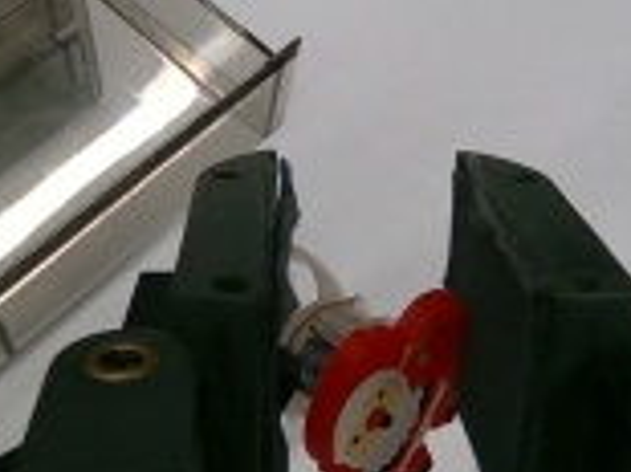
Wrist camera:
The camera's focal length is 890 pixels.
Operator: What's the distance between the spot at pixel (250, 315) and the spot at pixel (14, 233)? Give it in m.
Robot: 0.193 m
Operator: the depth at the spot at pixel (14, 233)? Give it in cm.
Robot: 25.5 cm
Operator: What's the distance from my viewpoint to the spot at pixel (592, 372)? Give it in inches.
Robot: 3.1 in
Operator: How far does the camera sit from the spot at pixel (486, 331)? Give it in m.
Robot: 0.091 m
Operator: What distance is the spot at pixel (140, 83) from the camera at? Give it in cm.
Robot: 28.5 cm
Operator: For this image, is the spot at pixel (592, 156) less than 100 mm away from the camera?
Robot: no
